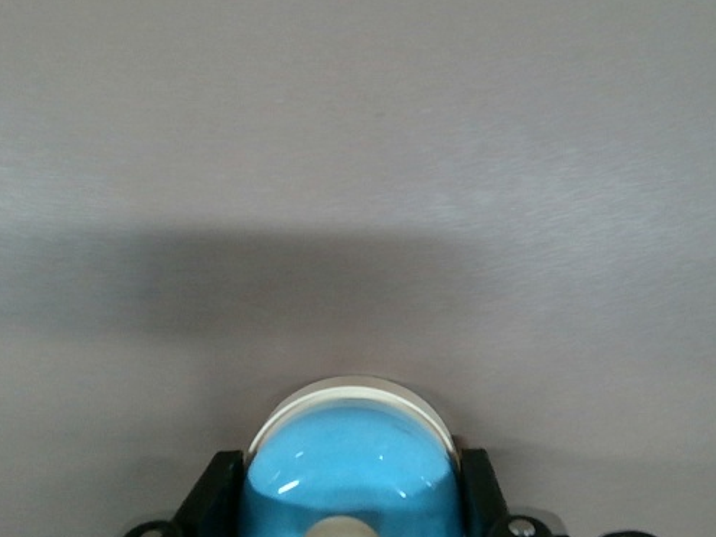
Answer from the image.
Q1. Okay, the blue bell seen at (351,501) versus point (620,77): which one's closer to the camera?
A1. The blue bell seen at (351,501), by the look of it.

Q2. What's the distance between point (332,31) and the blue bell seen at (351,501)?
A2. I'd say 0.124 meters.

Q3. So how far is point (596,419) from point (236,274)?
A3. Roughly 0.112 meters.

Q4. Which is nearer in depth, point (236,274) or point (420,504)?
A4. Point (420,504) is in front.

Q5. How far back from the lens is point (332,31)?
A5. Depth: 0.159 meters.

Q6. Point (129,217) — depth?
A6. I'd estimate 0.164 meters.

